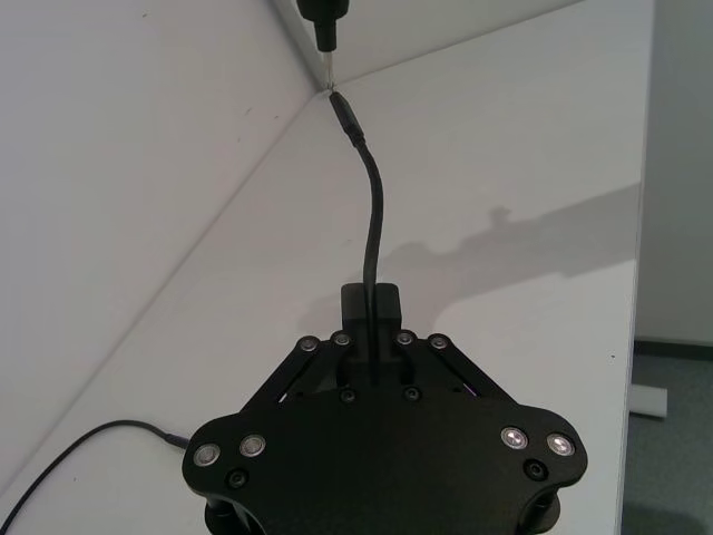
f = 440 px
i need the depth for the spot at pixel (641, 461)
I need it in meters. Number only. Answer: 0.769
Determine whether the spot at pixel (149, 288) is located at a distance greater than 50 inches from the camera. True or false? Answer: False.
